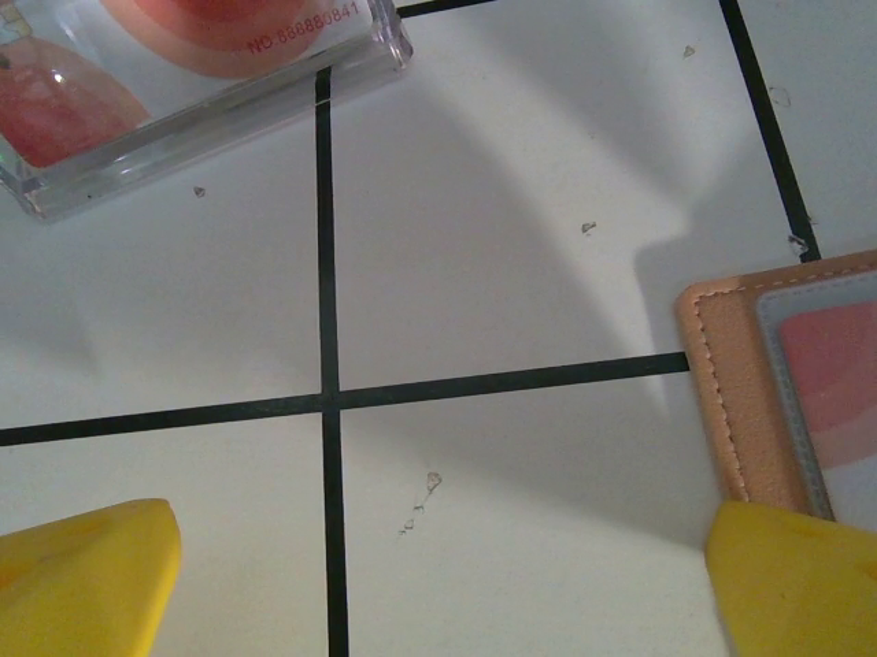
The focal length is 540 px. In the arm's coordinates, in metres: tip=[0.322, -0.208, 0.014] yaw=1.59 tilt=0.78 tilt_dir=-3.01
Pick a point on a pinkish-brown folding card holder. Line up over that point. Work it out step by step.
Pinkish-brown folding card holder: at (726, 397)
Going straight down, the gripper lands at: (449, 526)
Offset right in the picture ≈ 0.052 m
Offset up in the picture ≈ 0.022 m
Picture right, in the arm's axes = (cos(yaw), sin(yaw)) = (cos(1.59), sin(1.59)) = (-0.019, 1.000)
Picture up, in the arm's axes = (-sin(yaw), cos(yaw)) = (-1.000, -0.019)
Move = offset right × picture right + offset up × picture up = 0.052 × (-0.019, 1.000) + 0.022 × (-1.000, -0.019) = (-0.023, 0.052) m
Goal = tip + move = (0.322, -0.208) + (-0.023, 0.052) = (0.299, -0.156) m
Length of the move = √((-0.023)² + 0.052²) = 0.057 m
Lined up to begin with (within 0.02 m)? 0.057 ≥ 0.02, so no
